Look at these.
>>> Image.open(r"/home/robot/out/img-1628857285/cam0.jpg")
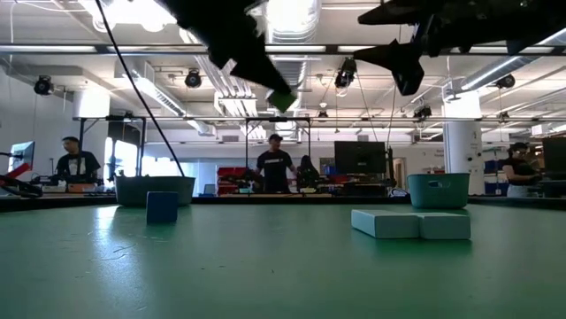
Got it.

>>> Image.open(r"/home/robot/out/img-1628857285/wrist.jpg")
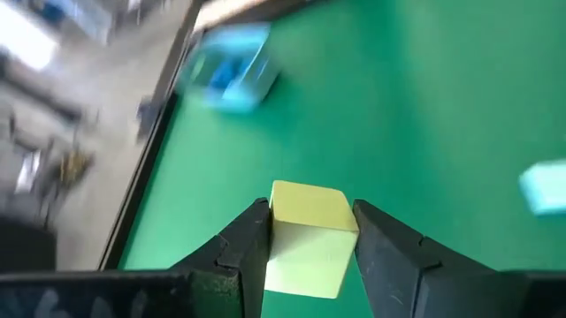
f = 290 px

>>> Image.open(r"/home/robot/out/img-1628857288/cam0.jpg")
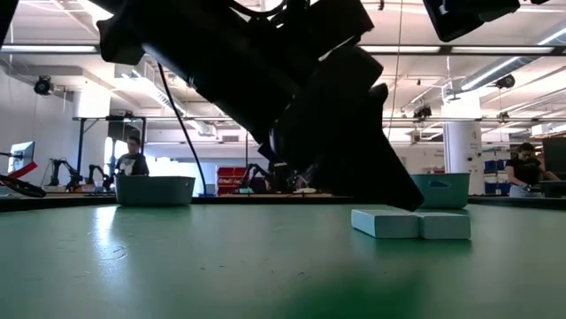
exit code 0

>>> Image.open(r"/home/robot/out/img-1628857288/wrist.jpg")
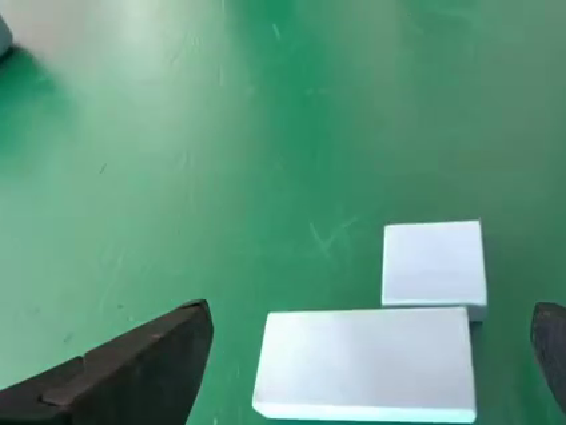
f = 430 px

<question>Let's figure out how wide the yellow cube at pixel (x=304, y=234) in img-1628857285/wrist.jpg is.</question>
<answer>Around 2.7 cm, I'd say.</answer>
